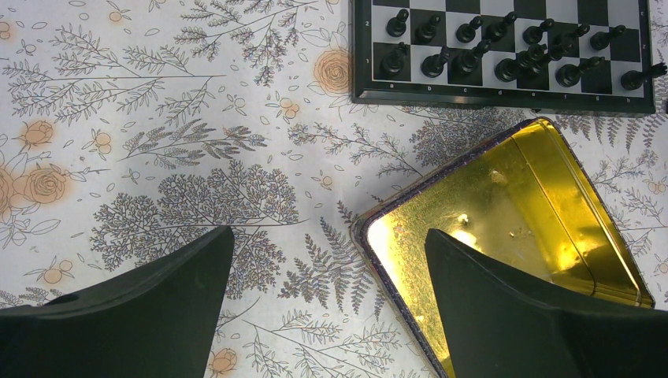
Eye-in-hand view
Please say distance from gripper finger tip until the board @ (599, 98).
roughly 30.0 centimeters
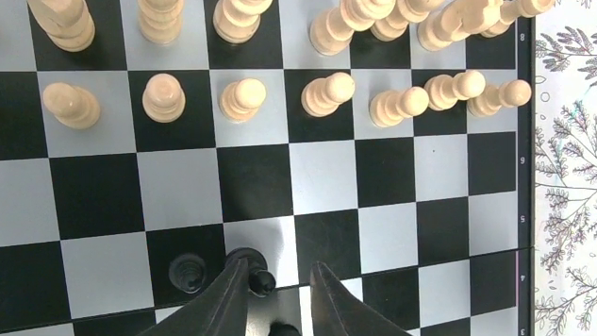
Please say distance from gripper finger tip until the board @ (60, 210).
roughly 8.7 centimeters
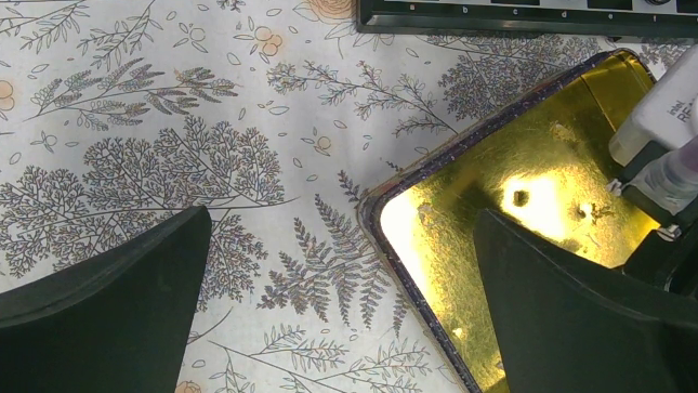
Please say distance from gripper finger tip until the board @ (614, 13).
roughly 24.0 centimeters
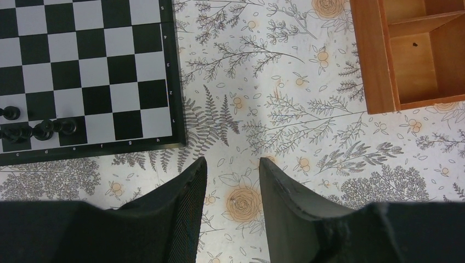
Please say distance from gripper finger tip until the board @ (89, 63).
roughly 22.3 centimeters
